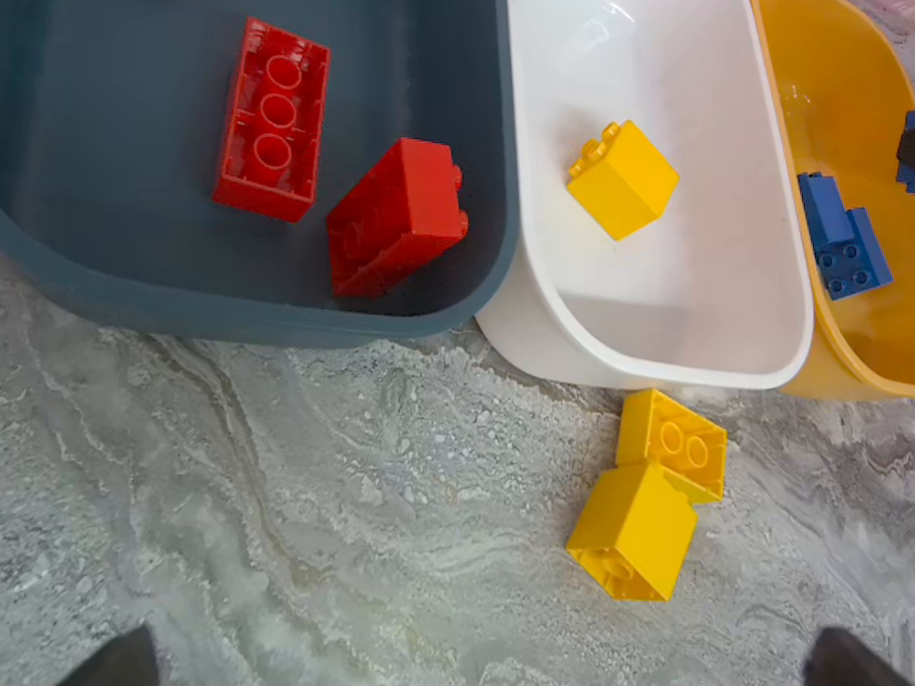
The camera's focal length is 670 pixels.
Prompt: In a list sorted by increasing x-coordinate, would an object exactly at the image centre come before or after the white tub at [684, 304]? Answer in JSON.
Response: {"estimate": "before"}

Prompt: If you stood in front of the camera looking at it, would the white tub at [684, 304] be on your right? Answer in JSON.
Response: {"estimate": "no"}

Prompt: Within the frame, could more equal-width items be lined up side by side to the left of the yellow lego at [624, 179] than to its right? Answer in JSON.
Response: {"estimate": "yes"}

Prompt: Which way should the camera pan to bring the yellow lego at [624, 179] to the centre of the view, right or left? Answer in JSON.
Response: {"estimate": "right"}

